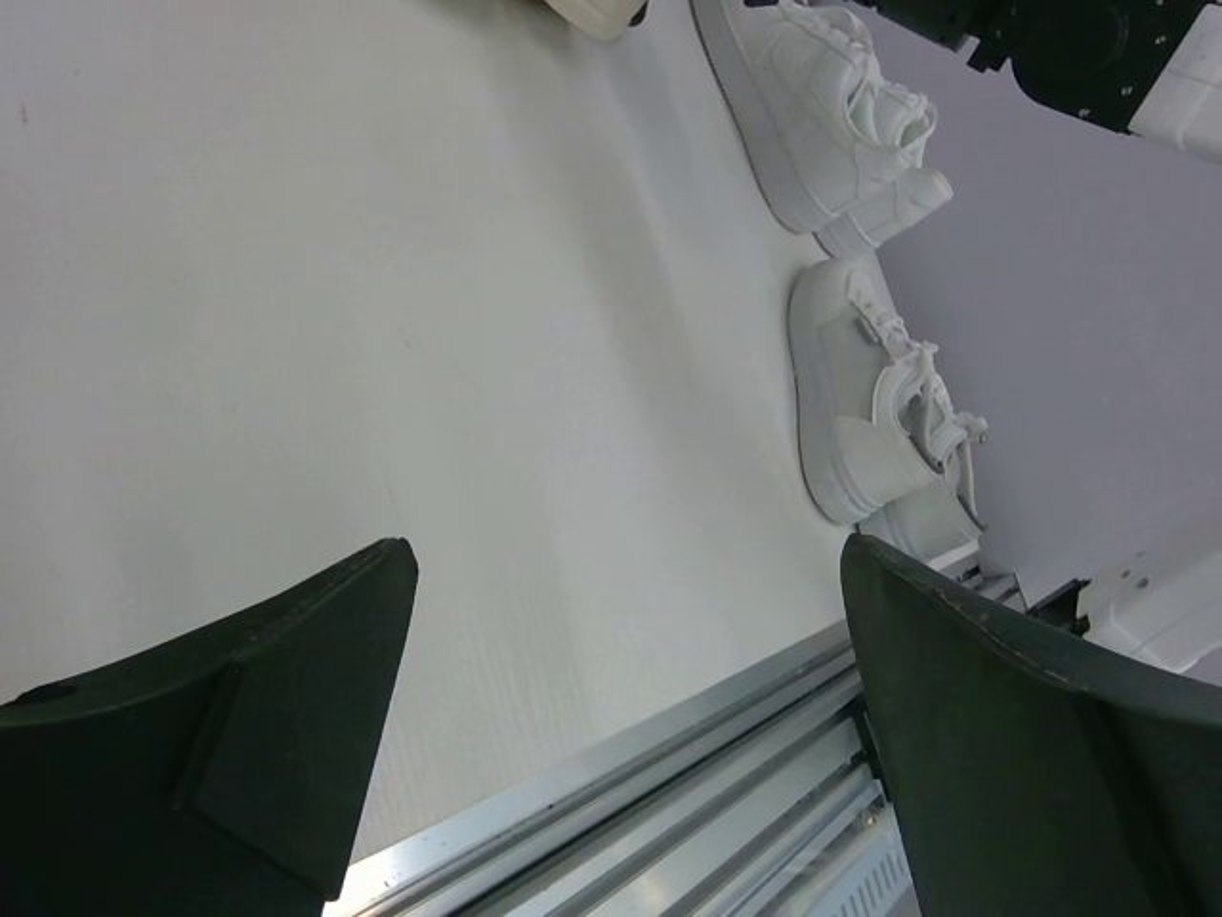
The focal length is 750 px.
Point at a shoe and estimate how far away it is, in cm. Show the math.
Pixel: (829, 132)
Edge pixels: (737, 123), (877, 67)
Span in pixels = sqrt((877 - 737)**2 + (123 - 67)**2) = 151 px
Physical span ~ 12.3 cm
Depth = focal length * physical span / span in pixels = 750 * 12.3 / 151 = 61.1 cm
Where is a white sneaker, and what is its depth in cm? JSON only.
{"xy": [919, 191], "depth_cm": 64.5}
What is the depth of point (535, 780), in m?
0.315
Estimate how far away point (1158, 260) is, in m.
0.705
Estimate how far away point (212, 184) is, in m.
0.292
